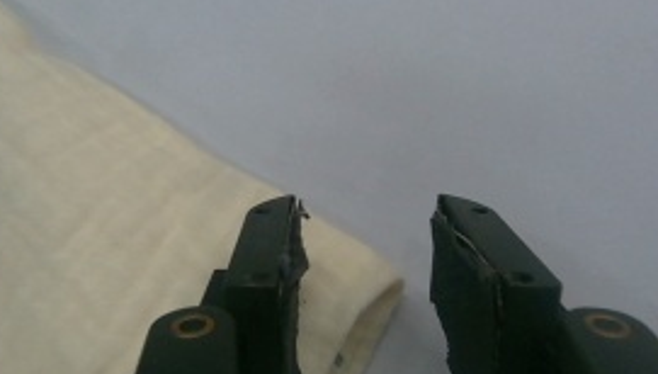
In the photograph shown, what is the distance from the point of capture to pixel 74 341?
0.418 feet

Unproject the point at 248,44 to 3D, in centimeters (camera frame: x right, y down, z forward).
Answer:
(-2.7, -4.8, 17.9)

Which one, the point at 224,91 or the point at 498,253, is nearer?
the point at 498,253

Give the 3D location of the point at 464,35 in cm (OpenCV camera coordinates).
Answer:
(4.4, -4.9, 17.4)

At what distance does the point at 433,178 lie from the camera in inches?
5.71

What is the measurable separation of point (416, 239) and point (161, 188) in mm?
73

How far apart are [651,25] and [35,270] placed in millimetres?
198

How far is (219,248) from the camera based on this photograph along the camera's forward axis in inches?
5.19

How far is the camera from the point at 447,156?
148 millimetres

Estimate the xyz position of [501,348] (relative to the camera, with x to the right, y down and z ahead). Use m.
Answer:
(0.024, 0.022, 0.072)

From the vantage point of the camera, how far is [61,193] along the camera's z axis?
0.499 feet

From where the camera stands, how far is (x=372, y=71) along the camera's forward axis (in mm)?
168

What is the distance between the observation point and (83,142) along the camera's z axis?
0.531 feet

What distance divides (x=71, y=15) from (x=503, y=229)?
0.587ft

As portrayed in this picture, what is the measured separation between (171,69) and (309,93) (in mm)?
49

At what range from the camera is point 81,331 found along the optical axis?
0.13 metres

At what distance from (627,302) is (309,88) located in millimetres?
105

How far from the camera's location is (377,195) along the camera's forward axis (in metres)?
0.14

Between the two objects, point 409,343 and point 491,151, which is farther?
point 491,151

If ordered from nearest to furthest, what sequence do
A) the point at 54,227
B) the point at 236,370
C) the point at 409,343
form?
the point at 236,370 → the point at 409,343 → the point at 54,227

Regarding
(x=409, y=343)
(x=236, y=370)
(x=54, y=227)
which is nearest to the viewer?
(x=236, y=370)

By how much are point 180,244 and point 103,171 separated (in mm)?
37
